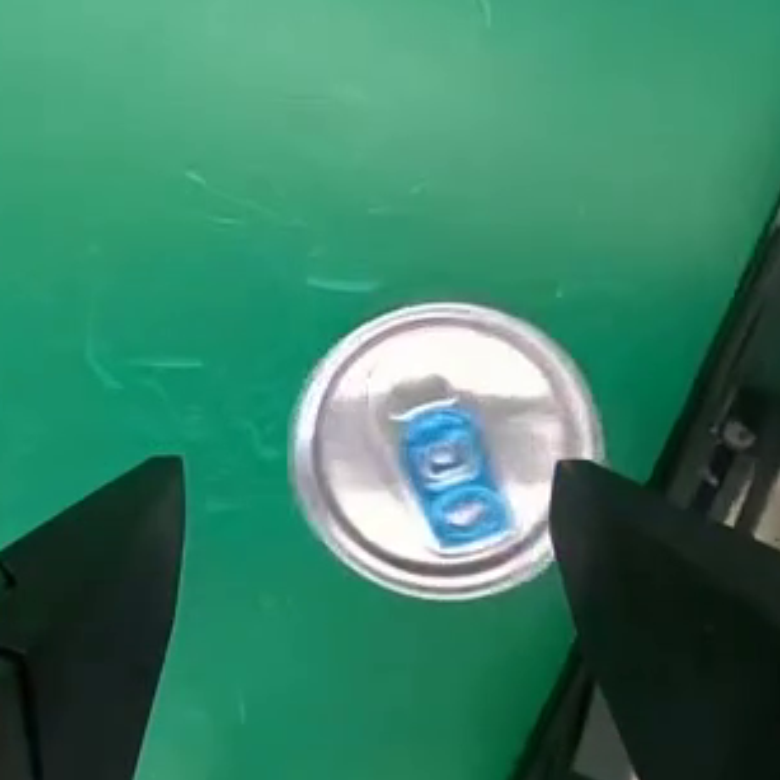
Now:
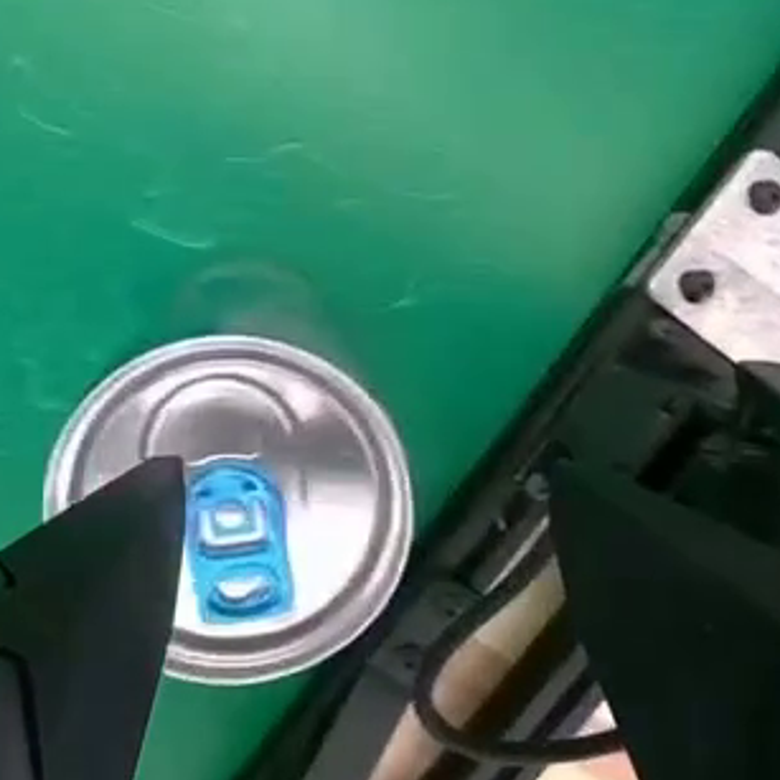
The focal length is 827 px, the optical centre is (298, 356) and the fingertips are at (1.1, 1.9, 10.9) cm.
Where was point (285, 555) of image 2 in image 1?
[490, 485]
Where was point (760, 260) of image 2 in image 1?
out of view
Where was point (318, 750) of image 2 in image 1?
[581, 730]
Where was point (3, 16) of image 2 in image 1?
[169, 141]
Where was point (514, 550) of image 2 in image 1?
[735, 495]
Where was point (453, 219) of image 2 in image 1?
[583, 217]
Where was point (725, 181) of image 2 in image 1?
out of view
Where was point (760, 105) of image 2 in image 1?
out of view
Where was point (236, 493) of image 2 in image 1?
[443, 434]
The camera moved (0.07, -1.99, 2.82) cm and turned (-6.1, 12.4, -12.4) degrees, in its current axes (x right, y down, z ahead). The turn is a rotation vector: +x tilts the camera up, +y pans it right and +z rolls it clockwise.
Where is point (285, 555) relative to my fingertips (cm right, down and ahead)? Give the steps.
Same point in image 1: (490, 485)
Lens distortion: small
Corrected for the turn = (490, 485) rotated by (6.1, -12.4, 12.4) degrees = (286, 412)
Disparity in y = 412 − 555 = -143 px
Pixels from centre = 412 − 356 = 56 px
Depth = (focal length × move down − pixels from centre × move ahead) / disparity = (827 × (-1.99) − 56 × 2.82) / (-143) = (-1645.73 − 157.92) / (-143) = -1803.65 / (-143) = 12.6 cm
Right of the camera = (x − centre x) × depth / focal length = (285 − 298) × 12.6 / 827 = -0.2 cm
Down from the camera = (y − centre y) × depth / focal length = (555 − 356) × 12.6 / 827 = 3.0 cm
Offset = (right, down, depth) − fingertips = (-0.2, 3.0, 12.6) − (1.1, 1.9, 10.9) = (-1.3, 1.1, 1.7) cm
Would the fingertips close on that exact spot? maybe
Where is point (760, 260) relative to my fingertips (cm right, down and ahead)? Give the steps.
Same point in image 1: out of view, so can't triangulate
Depth by eye ≈ 22.3 cm
Right of the camera = (x − centre x) × depth / focal length = (760 − 298) × 22.3 / 827 = 12.5 cm
Down from the camera = (y − centre y) × depth / focal length = (260 − 356) × 22.3 / 827 = -2.6 cm
Offset = (right, down, depth) − fingertips = (12.5, -2.6, 22.3) − (1.1, 1.9, 10.9) = (11.4, -4.5, 11.4) cm
Would the fingertips close on that exact spot? no
